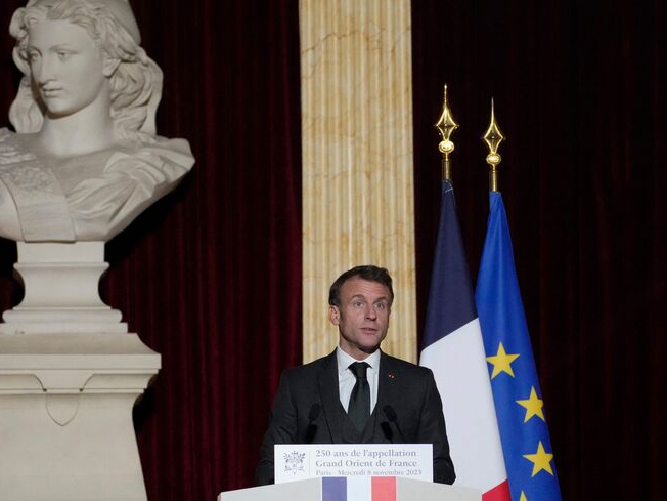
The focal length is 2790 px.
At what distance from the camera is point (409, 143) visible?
12.8 metres

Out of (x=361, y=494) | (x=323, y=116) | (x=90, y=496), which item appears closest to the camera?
(x=361, y=494)

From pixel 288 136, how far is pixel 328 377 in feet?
16.0

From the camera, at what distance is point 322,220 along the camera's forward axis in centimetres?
1264

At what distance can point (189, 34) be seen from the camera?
42.1 feet

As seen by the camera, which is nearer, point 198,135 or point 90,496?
point 90,496

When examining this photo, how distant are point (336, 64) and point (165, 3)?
2.75 ft

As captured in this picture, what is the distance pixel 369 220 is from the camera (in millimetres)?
12682

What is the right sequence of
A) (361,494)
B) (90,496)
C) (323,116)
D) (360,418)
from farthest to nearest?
(323,116) > (90,496) > (360,418) > (361,494)

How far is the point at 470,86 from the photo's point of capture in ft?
43.0

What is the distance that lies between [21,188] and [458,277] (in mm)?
1793

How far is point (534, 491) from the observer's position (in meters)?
11.1

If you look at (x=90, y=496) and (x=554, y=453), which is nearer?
(x=90, y=496)

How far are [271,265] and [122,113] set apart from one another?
1.27 m

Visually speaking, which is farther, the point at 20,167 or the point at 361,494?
the point at 20,167

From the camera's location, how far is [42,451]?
421 inches

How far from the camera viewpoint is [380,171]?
41.7ft

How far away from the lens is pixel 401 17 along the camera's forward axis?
12902mm

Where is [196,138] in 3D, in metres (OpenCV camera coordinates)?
(-0.62, -0.51, 12.75)

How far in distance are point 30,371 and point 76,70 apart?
1.29m

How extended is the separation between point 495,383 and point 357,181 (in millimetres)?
1721

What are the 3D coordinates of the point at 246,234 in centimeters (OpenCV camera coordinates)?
(-40, -7, 1272)

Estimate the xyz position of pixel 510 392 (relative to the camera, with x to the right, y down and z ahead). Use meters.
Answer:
(0.71, 0.57, 11.24)
